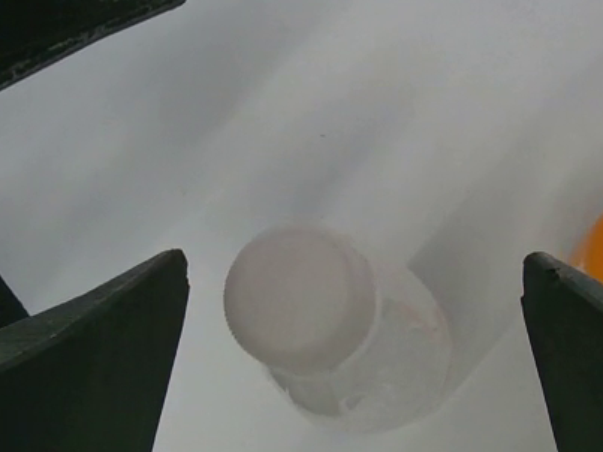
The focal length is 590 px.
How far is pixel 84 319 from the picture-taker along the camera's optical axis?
10.3cm

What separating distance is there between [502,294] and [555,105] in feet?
0.416

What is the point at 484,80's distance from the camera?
37.1 cm

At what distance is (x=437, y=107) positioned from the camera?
373 millimetres

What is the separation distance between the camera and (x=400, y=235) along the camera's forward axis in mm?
353

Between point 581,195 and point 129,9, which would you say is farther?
point 581,195

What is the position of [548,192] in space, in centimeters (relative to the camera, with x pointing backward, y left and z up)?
(-33.9, -14.8, 2.0)

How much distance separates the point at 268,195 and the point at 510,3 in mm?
211

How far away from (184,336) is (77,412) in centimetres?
27.6

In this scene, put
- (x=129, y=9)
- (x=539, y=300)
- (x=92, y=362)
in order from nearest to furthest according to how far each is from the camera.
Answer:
(x=92, y=362) < (x=539, y=300) < (x=129, y=9)

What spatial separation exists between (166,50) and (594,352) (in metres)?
0.401

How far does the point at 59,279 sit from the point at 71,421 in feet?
1.080

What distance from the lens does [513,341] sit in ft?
1.047

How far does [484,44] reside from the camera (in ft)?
1.242

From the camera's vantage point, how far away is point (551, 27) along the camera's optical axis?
1.216 feet

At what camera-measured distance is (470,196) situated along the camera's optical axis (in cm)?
35.0

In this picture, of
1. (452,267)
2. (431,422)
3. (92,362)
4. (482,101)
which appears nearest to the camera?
(92,362)

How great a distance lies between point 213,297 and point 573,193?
22.8 cm

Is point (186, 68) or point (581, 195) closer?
point (581, 195)

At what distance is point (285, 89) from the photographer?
0.404m

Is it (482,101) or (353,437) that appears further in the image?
(482,101)

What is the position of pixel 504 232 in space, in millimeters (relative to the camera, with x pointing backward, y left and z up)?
(-338, -121, -4)

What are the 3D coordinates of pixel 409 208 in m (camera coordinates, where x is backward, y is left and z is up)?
(-0.357, -0.067, 0.011)
